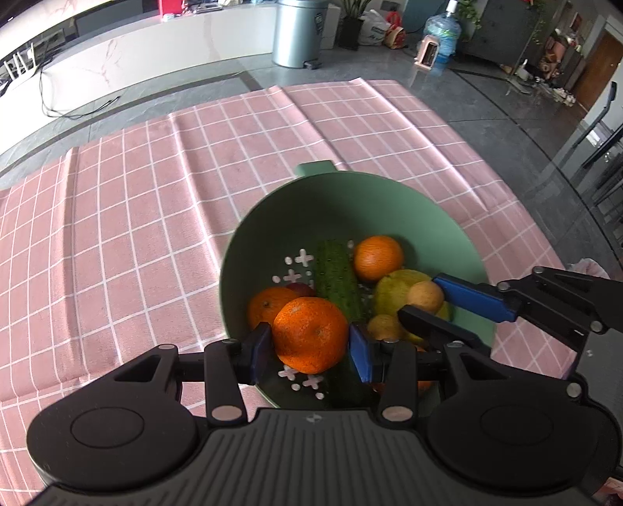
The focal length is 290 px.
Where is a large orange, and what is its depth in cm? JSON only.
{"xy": [310, 333], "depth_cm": 13.7}
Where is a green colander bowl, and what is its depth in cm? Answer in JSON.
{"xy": [389, 202], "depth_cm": 23.9}
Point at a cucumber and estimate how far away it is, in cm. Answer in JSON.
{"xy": [337, 278], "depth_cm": 22.5}
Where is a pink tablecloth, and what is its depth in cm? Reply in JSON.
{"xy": [156, 214], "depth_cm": 27.2}
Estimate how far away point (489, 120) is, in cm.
136.7
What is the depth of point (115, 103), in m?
0.980
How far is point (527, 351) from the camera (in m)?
0.256
